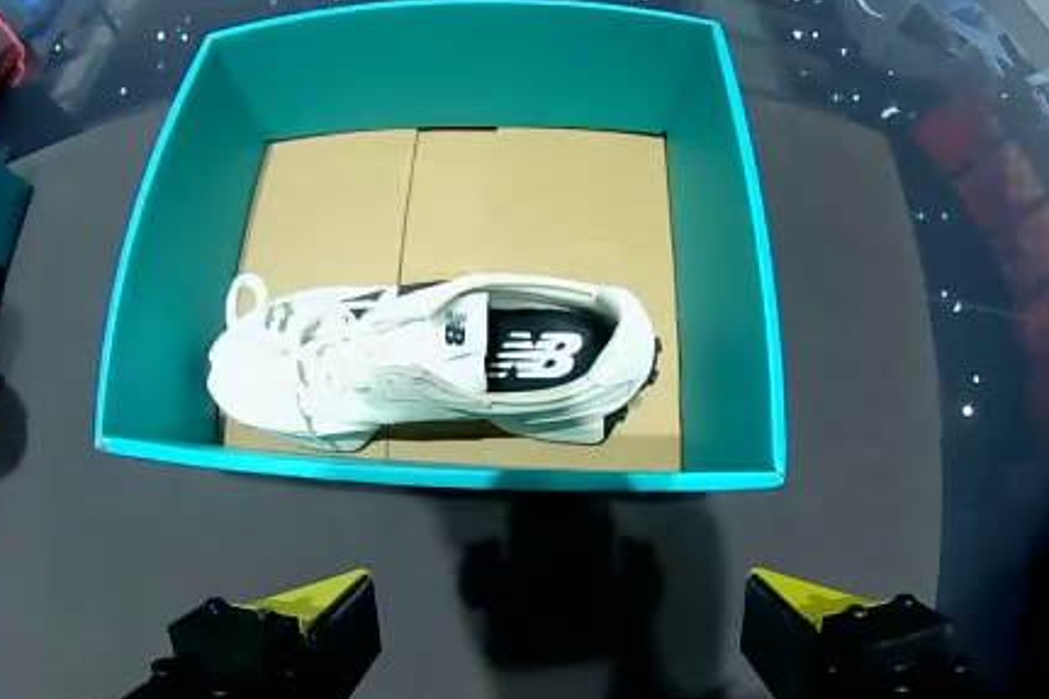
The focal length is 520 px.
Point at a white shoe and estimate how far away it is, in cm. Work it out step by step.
Position in the image: (427, 356)
Edges: (432, 284), (433, 423)
Apparent size = √((433 − 432)² + (423 − 284)²) = 139 px
True size ≈ 7.4 cm
Depth = focal length × true size ÷ apparent size = 520 × 7.4 ÷ 139 = 27.7 cm
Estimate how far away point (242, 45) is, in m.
0.26
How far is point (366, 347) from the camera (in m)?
0.26
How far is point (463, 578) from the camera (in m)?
0.34
